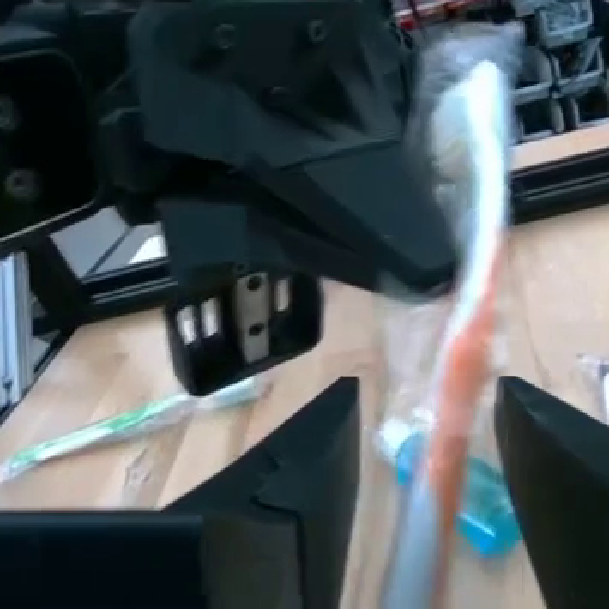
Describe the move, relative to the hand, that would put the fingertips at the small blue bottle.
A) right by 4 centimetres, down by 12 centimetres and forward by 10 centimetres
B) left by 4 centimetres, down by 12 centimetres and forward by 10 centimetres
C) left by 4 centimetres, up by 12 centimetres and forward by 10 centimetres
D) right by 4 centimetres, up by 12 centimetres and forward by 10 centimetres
A
